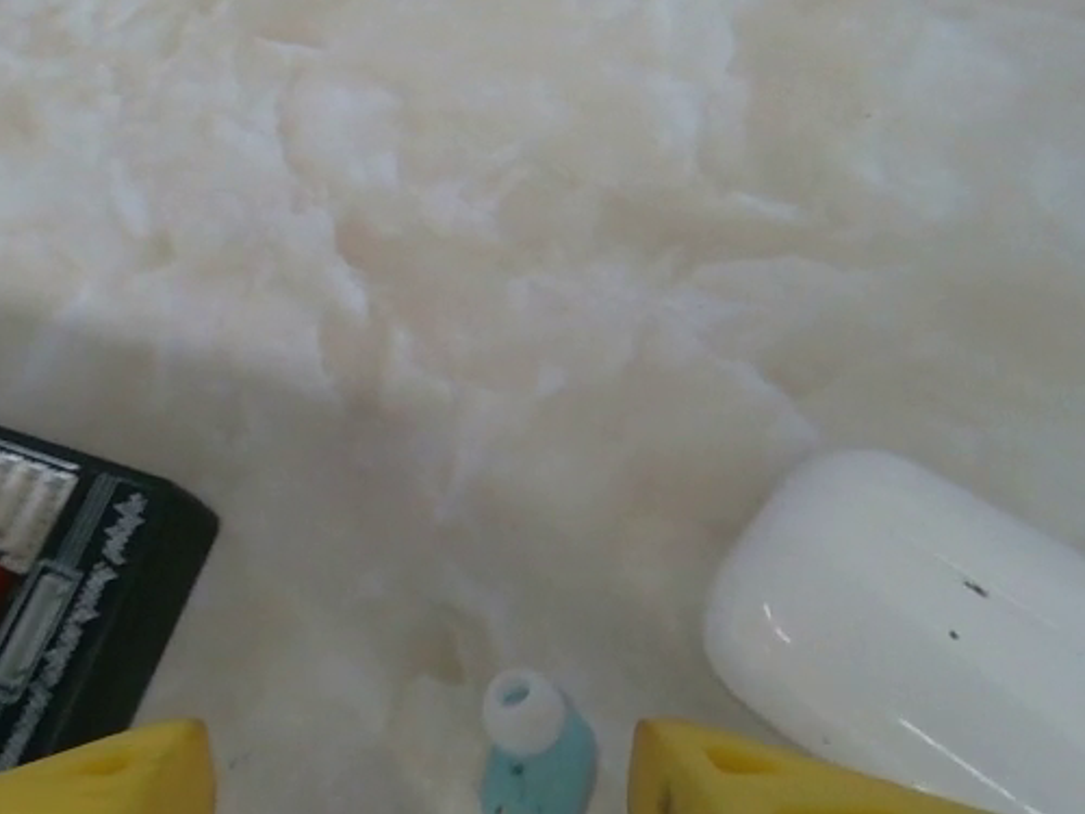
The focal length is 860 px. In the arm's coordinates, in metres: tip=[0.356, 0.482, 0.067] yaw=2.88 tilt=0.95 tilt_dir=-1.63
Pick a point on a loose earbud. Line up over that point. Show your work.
Loose earbud: at (539, 762)
Where the gripper would land: (491, 792)
Offset right in the picture ≈ 0.007 m
Offset up in the picture ≈ 0.003 m
Picture right, in the arm's axes = (cos(yaw), sin(yaw)) = (cos(2.88), sin(2.88)) = (-0.966, 0.259)
Picture up, in the arm's axes = (-sin(yaw), cos(yaw)) = (-0.259, -0.966)
Move = offset right · picture right + offset up · picture up = 0.007 · (-0.966, 0.259) + 0.003 · (-0.259, -0.966) = (-0.008, -0.001) m
Goal = tip + move = (0.356, 0.482) + (-0.008, -0.001) = (0.348, 0.481) m
Length of the move = √((-0.008)² + (-0.001)²) = 0.008 m
Lined up already (within 0.02 m)? 0.008 < 0.02, so yes
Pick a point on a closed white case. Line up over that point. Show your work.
Closed white case: at (938, 639)
Where the gripper would land: (491, 792)
Offset right in the picture ≈ 0.063 m
Offset up in the picture ≈ 0.017 m
Picture right, in the arm's axes = (cos(yaw), sin(yaw)) = (cos(2.88), sin(2.88)) = (-0.966, 0.259)
Picture up, in the arm's axes = (-sin(yaw), cos(yaw)) = (-0.259, -0.966)
Move = offset right · picture right + offset up · picture up = 0.063 · (-0.966, 0.259) + 0.017 · (-0.259, -0.966) = (-0.065, 0.000) m
Goal = tip + move = (0.356, 0.482) + (-0.065, 0.000) = (0.291, 0.482) m
Length of the move = √((-0.065)² + 0.000²) = 0.065 m
Lined up already (within 0.02 m)? 0.065 ≥ 0.02, so no
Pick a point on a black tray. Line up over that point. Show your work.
Black tray: at (135, 602)
Where the gripper would land: (491, 792)
Offset right in the picture ≈ -0.063 m
Offset up in the picture ≈ 0.033 m
Picture right, in the arm's axes = (cos(yaw), sin(yaw)) = (cos(2.88), sin(2.88)) = (-0.966, 0.259)
Picture up, in the arm's axes = (-sin(yaw), cos(yaw)) = (-0.259, -0.966)
Move = offset right · picture right + offset up · picture up = -0.063 · (-0.966, 0.259) + 0.033 · (-0.259, -0.966) = (0.052, -0.048) m
Goal = tip + move = (0.356, 0.482) + (0.052, -0.048) = (0.408, 0.434) m
Length of the move = √(0.052² + (-0.048)²) = 0.071 m
Lined up already (within 0.02 m)? 0.071 ≥ 0.02, so no
